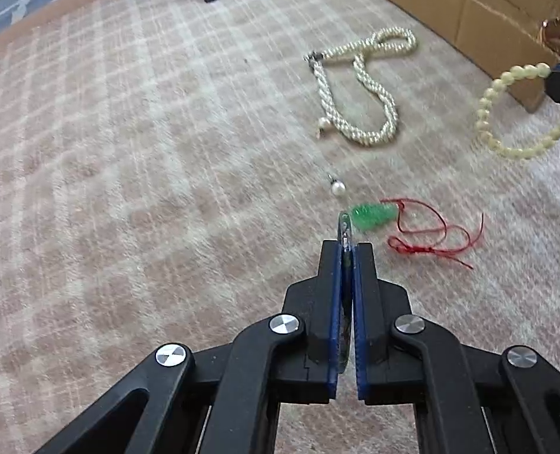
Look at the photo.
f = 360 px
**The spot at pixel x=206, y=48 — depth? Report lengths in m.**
0.309 m

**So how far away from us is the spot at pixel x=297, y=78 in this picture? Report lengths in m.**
0.280 m

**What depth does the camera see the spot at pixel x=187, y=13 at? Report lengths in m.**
0.343 m

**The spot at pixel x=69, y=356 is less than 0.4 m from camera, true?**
yes

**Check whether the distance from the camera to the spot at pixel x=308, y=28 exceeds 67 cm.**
no

